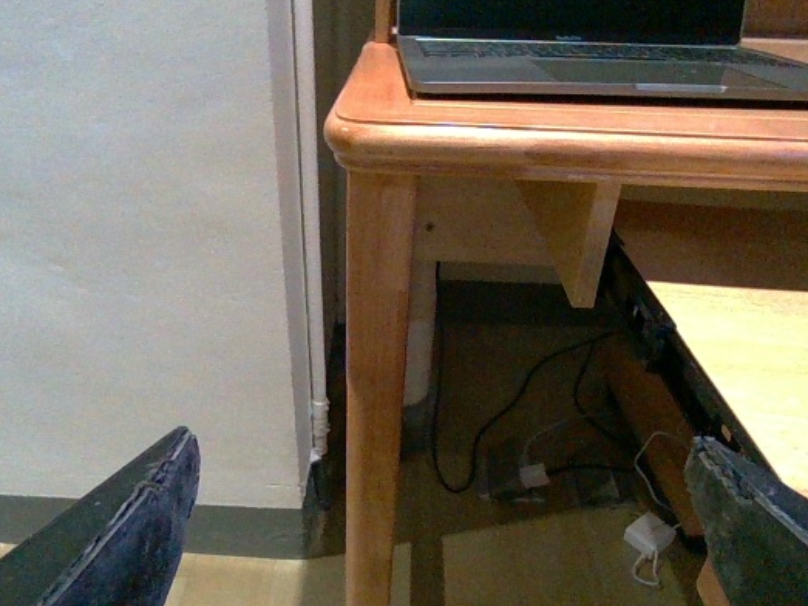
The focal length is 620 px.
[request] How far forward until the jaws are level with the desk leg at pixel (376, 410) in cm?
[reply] 25.6
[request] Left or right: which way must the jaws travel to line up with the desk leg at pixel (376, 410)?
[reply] left
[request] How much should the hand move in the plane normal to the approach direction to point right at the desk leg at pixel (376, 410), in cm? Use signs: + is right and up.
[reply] [-1.6, -18.9]
